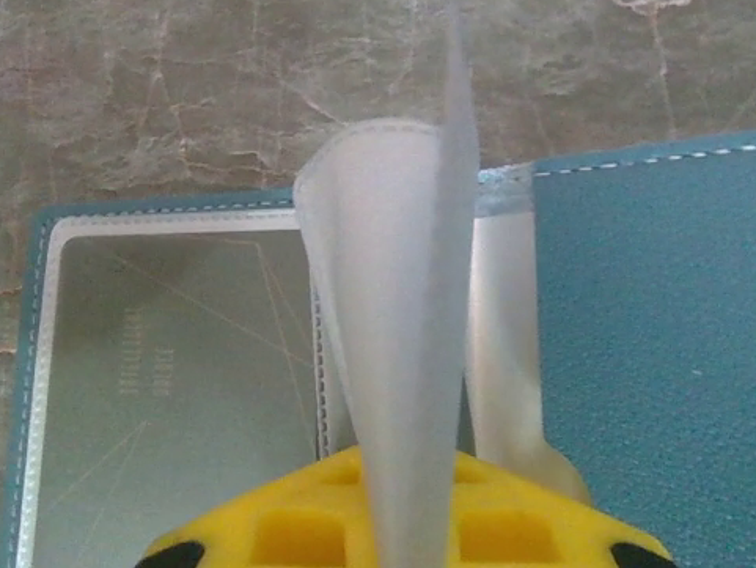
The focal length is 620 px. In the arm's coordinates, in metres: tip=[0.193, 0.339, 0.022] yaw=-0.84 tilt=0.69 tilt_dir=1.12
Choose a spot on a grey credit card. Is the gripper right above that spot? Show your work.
Grey credit card: pixel (164, 361)
Spot straight below the gripper: (422, 467)
Offset right in the picture: about -0.051 m
Offset up in the picture: about 0.016 m
Picture right, in the arm's axes = (cos(yaw), sin(yaw)) = (cos(-0.84), sin(-0.84)) = (0.667, -0.745)
Picture up, in the arm's axes = (-sin(yaw), cos(yaw)) = (0.745, 0.667)
Move = offset right * picture right + offset up * picture up = -0.051 * (0.667, -0.745) + 0.016 * (0.745, 0.667) = (-0.022, 0.049) m
Goal = tip + move = (0.193, 0.339) + (-0.022, 0.049) = (0.171, 0.388) m
Length of the move = sqrt((-0.022)^2 + 0.049^2) = 0.054 m
Lined up (within 0.02 m)? 0.054 >= 0.02, so no
